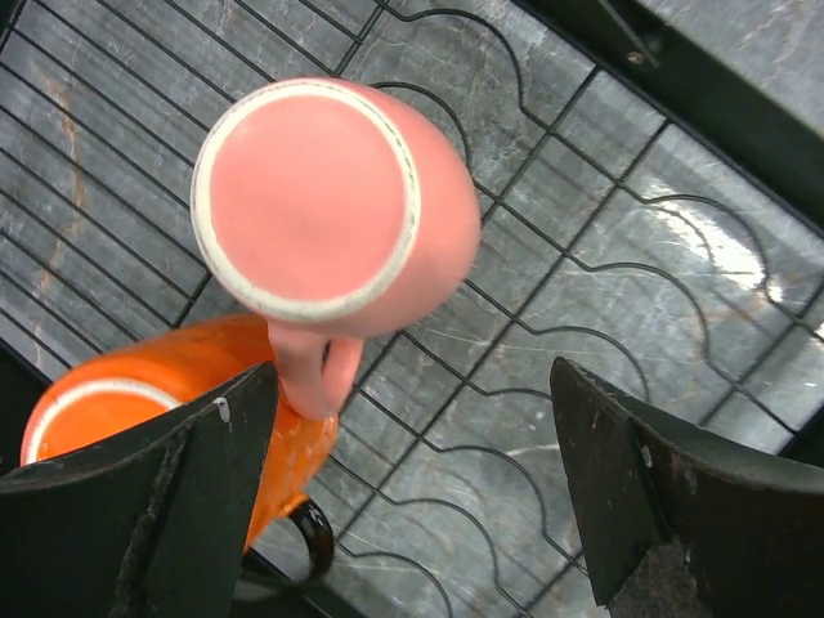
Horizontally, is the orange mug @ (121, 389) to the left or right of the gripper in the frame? Left
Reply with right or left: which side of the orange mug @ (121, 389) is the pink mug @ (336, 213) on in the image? Right
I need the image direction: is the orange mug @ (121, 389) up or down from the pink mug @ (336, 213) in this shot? Down
